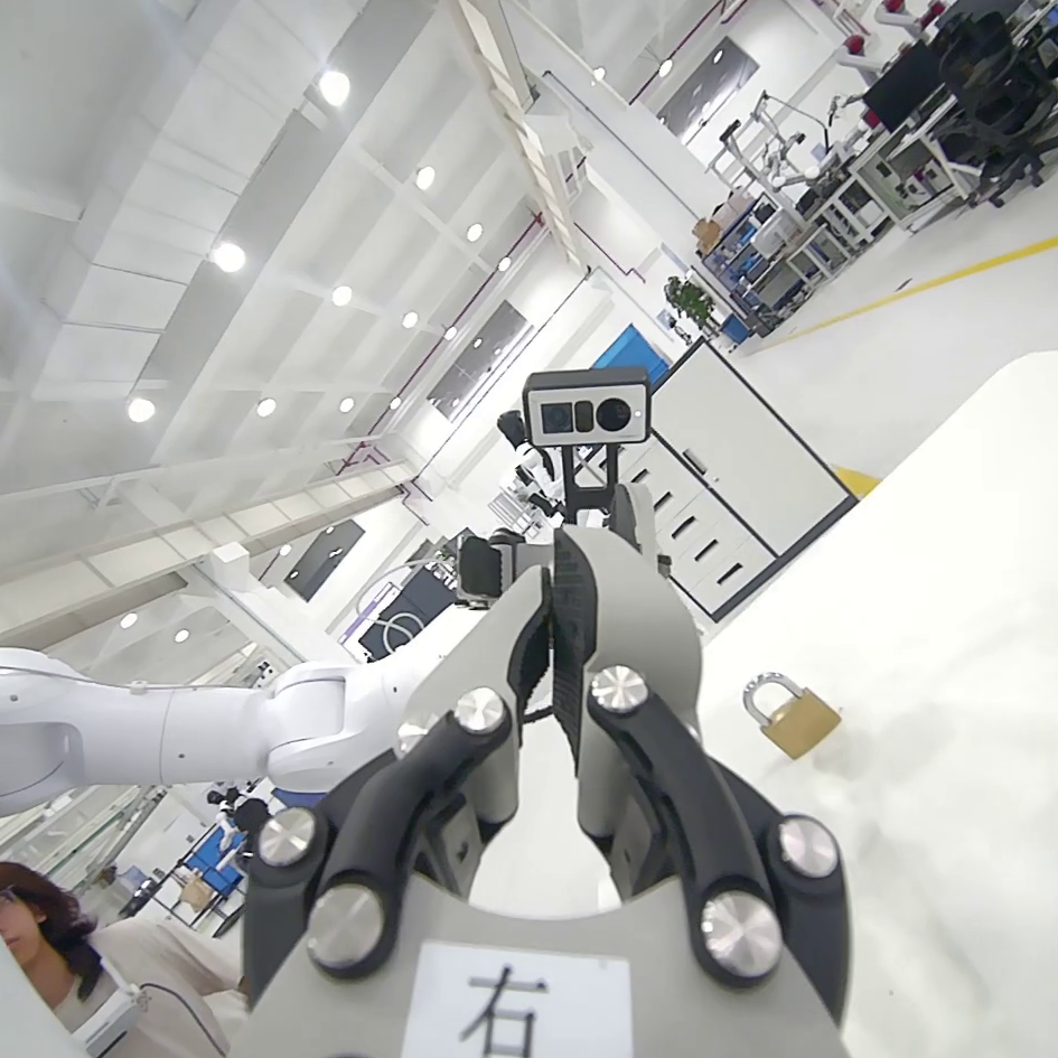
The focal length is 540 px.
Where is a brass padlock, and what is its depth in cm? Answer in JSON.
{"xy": [798, 724], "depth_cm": 36.2}
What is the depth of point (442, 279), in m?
5.903
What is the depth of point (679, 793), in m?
0.071
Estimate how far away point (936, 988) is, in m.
0.204
